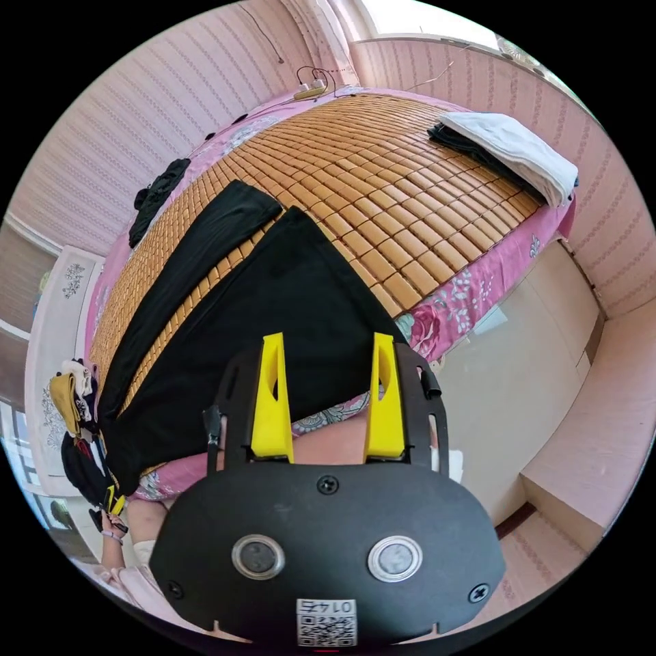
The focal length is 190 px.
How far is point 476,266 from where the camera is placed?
0.159 meters

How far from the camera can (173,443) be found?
20.8 centimetres

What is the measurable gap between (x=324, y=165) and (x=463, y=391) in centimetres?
74.4

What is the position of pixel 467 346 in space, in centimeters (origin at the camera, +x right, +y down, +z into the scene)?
(49.8, 4.1, 58.3)

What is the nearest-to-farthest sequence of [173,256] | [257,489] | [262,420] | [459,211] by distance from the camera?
[257,489] < [262,420] < [459,211] < [173,256]

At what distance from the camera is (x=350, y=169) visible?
9.24 inches

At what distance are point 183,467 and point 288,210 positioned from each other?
42.9cm

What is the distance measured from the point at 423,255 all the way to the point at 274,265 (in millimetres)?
169

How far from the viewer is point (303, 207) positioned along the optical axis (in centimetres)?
23.5

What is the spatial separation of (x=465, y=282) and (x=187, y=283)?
15.84 inches

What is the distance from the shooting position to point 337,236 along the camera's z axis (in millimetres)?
210

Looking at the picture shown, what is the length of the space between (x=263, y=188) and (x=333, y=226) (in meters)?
0.202

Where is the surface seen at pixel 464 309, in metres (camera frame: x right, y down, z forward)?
(0.145, -0.026, 0.173)

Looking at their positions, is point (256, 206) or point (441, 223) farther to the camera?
point (256, 206)

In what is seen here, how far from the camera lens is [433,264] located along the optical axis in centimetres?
17.0

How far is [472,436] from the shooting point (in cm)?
50.1

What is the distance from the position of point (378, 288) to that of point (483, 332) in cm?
65.6

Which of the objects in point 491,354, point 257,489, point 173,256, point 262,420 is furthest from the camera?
point 491,354

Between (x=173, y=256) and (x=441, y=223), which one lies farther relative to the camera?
(x=173, y=256)

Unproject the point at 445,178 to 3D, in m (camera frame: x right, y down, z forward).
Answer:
(0.165, -0.221, 0.186)

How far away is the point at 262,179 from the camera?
0.298 metres

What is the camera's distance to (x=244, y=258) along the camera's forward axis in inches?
9.14

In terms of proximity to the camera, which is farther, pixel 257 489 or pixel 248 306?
pixel 248 306
